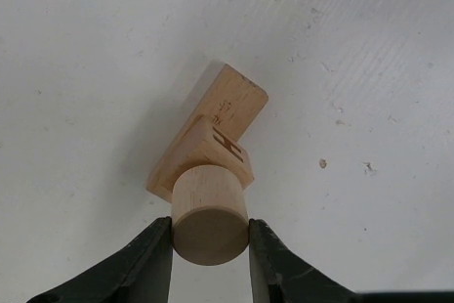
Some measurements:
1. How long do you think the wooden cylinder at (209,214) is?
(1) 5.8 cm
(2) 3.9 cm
(2)
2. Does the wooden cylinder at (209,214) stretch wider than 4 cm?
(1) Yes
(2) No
(2)
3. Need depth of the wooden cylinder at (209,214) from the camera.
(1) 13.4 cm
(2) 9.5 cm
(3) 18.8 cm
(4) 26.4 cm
(1)
